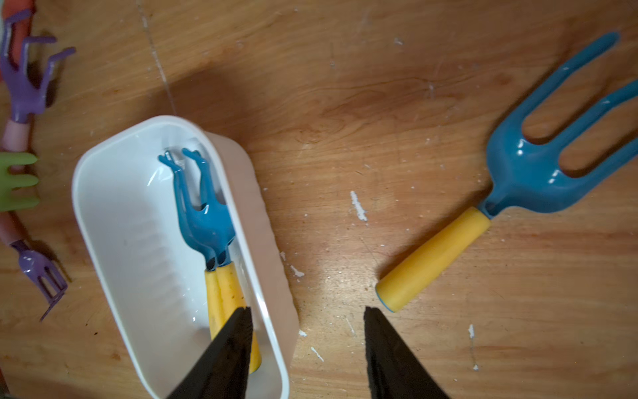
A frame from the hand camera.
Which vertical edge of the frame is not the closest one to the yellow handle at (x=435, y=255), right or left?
left
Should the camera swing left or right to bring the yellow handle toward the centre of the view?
right
